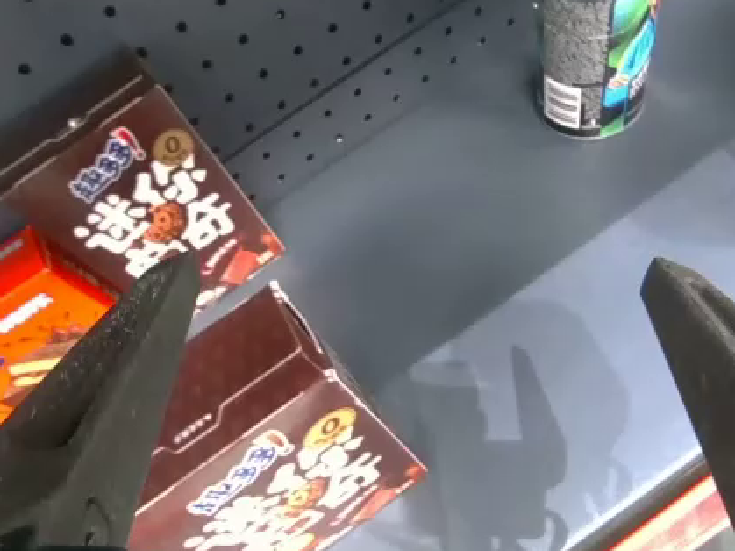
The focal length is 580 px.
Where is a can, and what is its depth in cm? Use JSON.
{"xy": [595, 16], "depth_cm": 29.1}
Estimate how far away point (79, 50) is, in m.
0.29
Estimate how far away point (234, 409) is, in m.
0.18
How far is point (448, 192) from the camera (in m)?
0.38
